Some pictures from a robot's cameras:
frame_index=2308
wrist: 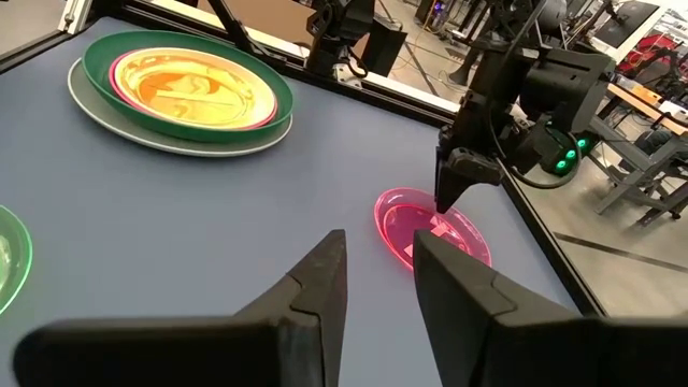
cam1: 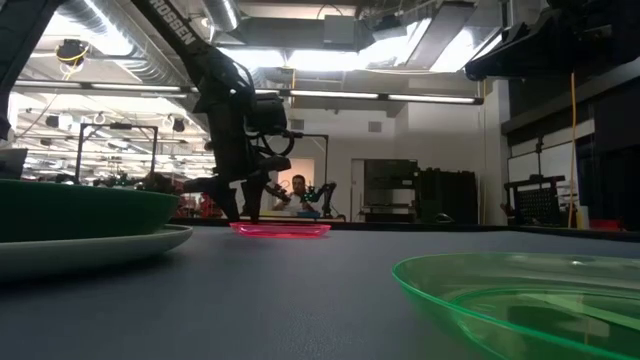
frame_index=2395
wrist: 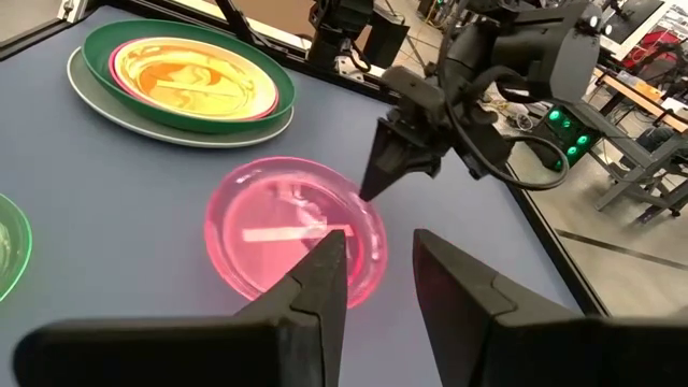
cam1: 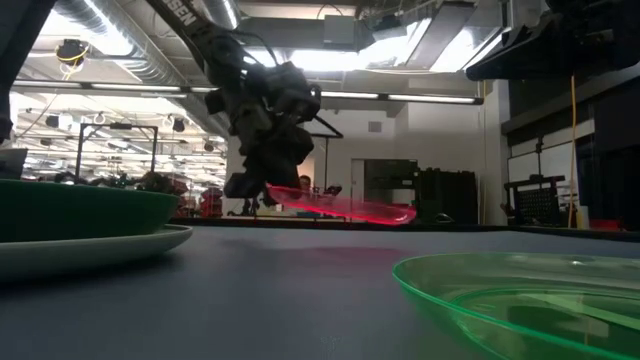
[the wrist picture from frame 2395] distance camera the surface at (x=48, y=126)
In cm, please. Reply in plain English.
33.2 cm, roughly.
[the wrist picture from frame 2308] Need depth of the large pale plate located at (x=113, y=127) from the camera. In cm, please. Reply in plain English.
The depth is 35.3 cm.
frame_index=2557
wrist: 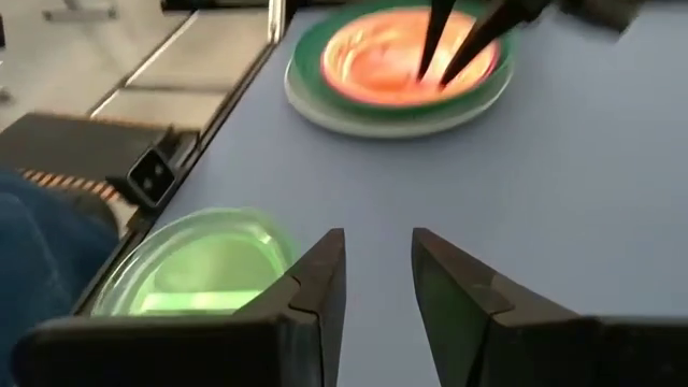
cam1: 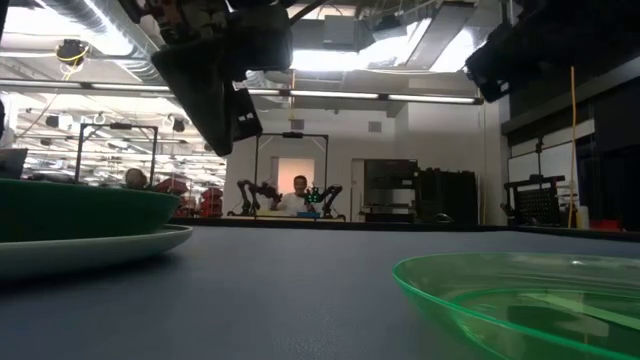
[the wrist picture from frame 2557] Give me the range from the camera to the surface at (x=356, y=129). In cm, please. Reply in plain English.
Maybe 34.8 cm.
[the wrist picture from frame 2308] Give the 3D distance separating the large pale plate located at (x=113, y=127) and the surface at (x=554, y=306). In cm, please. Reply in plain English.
Somewhere around 40.4 cm.
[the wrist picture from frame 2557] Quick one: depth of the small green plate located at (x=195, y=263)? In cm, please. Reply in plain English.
About 28.7 cm from the camera.
